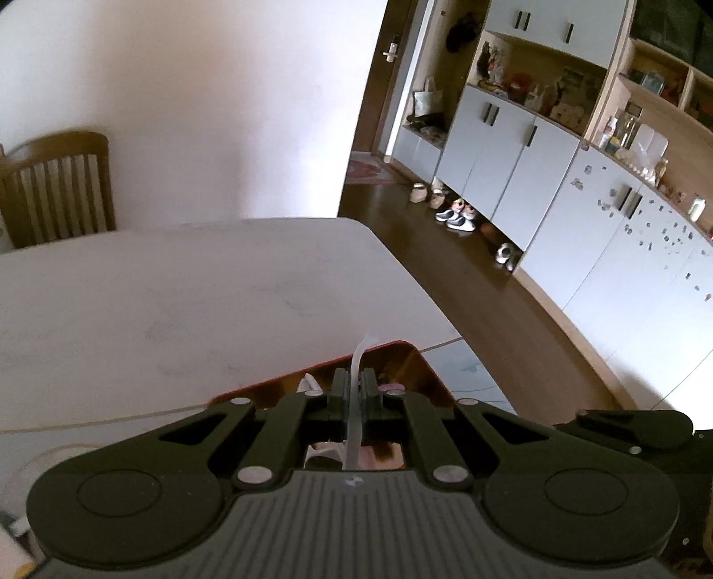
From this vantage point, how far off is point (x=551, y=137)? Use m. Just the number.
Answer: 1.49
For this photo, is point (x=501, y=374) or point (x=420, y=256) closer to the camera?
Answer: point (x=501, y=374)
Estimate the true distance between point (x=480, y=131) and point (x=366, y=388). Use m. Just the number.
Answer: 2.30
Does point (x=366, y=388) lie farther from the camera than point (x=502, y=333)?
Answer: Nope.
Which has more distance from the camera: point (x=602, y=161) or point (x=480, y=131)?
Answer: point (x=480, y=131)
